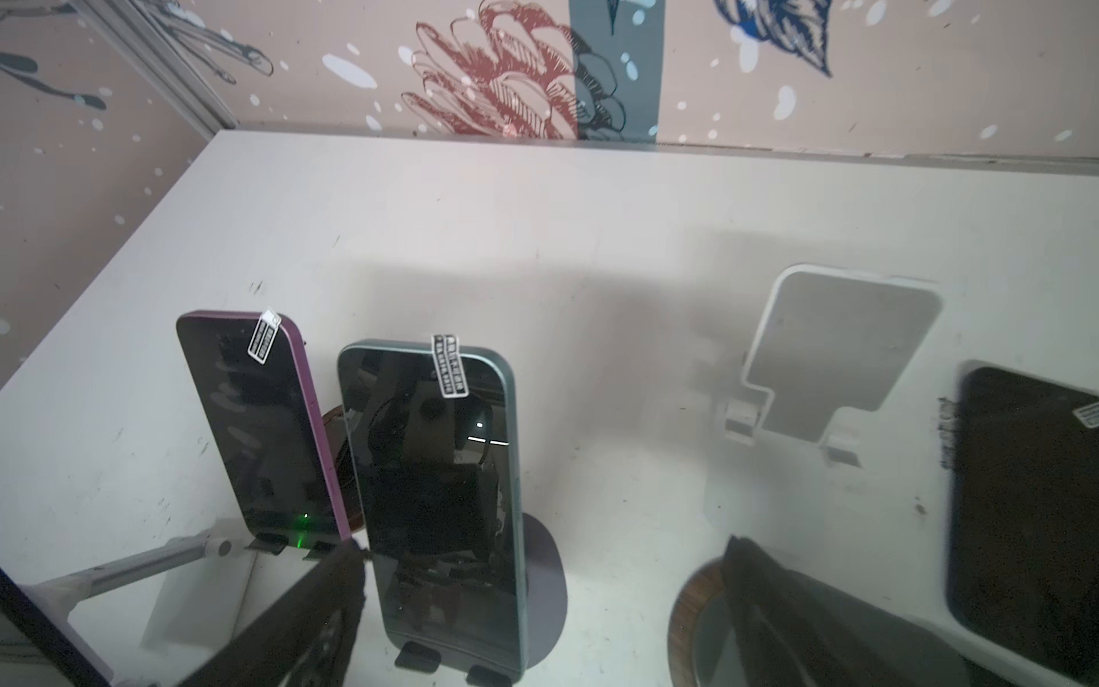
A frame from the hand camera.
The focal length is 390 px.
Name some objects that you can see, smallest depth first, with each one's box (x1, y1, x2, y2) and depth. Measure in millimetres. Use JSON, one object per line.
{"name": "smartphone", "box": [338, 341, 527, 682], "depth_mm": 149}
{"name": "smartphone", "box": [176, 311, 350, 548], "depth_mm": 214}
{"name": "round wooden object", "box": [667, 560, 724, 687], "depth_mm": 226}

